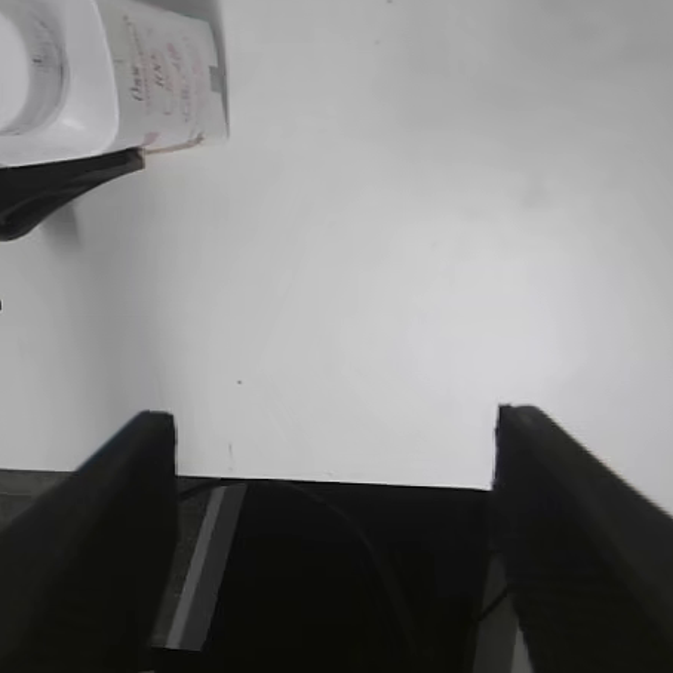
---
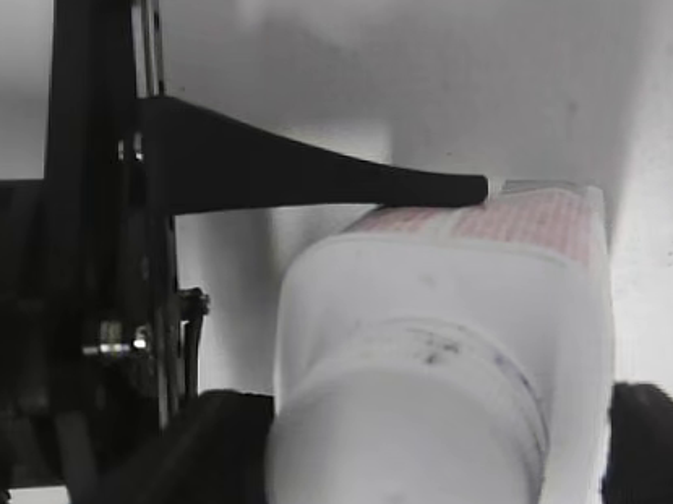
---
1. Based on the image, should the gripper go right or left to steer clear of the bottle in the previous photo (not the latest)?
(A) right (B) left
A
